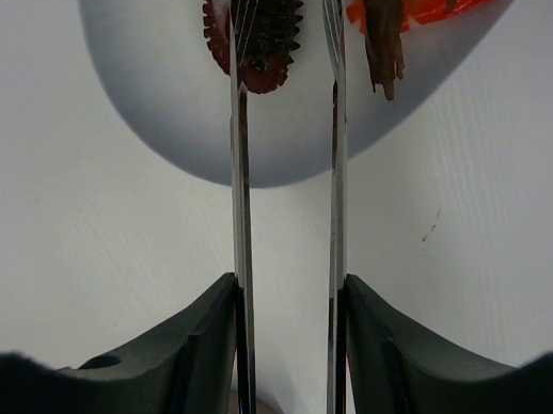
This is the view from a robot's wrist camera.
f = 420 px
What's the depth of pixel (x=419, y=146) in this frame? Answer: 24.7 cm
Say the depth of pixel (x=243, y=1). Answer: 20.7 cm
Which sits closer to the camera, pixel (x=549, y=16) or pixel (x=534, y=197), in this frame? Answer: Pixel (x=549, y=16)
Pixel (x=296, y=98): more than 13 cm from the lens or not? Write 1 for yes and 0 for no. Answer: 1
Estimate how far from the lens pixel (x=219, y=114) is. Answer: 24.6 cm
